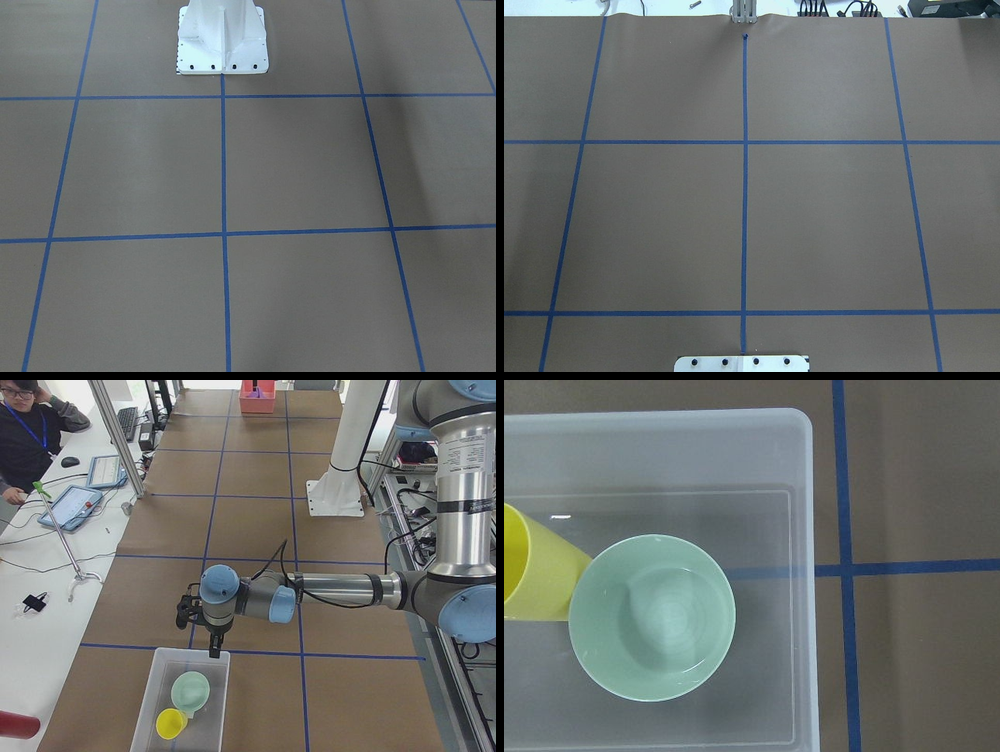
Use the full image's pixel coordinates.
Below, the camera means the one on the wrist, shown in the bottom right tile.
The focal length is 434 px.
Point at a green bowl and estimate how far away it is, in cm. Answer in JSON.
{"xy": [651, 618], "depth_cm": 35.7}
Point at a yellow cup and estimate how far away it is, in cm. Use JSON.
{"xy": [532, 572], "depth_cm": 26.4}
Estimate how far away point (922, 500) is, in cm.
36.6
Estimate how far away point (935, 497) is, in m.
0.37
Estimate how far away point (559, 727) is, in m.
0.35
